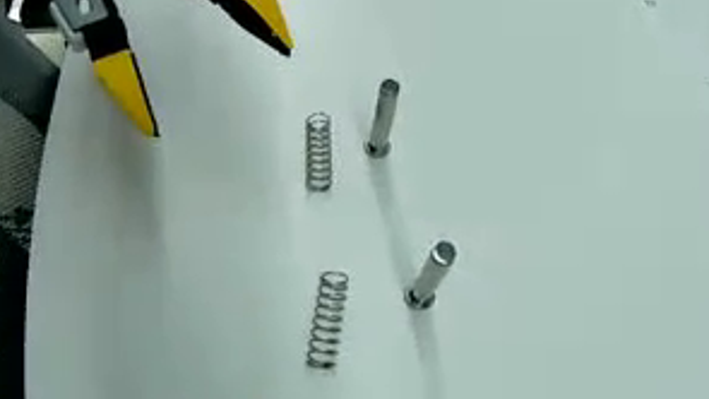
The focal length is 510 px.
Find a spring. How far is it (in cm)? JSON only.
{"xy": [323, 347], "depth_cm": 25.6}
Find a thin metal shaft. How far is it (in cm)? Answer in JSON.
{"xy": [376, 145], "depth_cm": 31.7}
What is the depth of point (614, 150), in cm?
35.1
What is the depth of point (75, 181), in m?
0.29
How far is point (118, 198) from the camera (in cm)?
28.8
